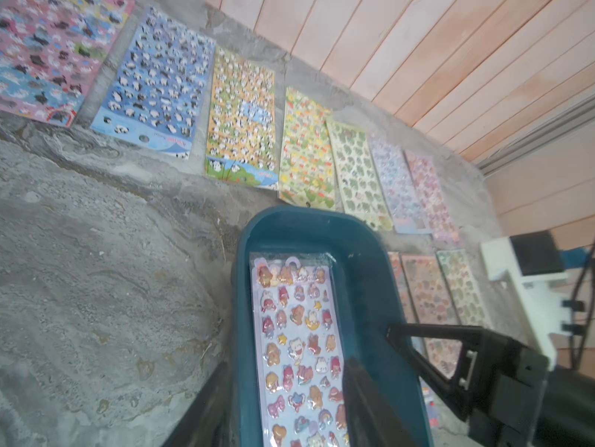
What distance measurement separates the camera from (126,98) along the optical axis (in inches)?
10.91

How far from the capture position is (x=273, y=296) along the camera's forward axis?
10.10 inches

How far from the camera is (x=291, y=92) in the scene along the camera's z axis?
42.1cm

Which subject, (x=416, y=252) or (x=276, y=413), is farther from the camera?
(x=416, y=252)

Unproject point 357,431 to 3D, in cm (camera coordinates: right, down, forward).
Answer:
(1.8, 6.0, 7.7)

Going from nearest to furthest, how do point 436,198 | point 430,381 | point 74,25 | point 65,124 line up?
point 430,381
point 65,124
point 74,25
point 436,198

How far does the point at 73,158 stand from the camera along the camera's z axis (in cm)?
23.0

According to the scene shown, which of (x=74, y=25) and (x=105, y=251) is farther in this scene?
(x=74, y=25)

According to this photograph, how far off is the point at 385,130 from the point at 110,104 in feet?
1.53

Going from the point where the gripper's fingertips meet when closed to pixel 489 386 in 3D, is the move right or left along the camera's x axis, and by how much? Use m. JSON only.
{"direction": "right", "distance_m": 0.141}

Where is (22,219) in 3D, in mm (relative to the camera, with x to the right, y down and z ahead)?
(-226, -3, 196)

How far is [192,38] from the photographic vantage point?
35.9cm

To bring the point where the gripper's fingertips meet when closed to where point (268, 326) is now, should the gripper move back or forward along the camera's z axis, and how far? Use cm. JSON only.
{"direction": "forward", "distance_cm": 14.9}

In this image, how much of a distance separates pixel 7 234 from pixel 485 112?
808mm

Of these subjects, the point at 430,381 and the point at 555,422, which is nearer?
the point at 555,422

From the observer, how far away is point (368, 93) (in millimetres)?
546

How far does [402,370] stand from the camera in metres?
0.24

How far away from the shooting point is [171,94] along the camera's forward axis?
30.8cm

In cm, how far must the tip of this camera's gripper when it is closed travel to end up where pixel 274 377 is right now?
15.9

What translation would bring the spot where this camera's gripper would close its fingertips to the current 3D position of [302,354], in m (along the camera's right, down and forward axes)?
(0.009, 0.070, 0.155)

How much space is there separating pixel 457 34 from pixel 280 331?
55.2cm

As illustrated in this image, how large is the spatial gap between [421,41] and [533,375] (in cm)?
50.3

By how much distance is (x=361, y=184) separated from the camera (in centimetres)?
42.2

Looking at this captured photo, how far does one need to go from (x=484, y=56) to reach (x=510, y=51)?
0.137ft

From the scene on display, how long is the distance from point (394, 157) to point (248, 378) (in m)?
0.45

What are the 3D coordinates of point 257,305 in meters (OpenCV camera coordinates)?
(-0.040, 0.076, 0.245)

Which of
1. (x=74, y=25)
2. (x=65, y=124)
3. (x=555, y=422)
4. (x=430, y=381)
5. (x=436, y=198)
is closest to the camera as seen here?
(x=555, y=422)
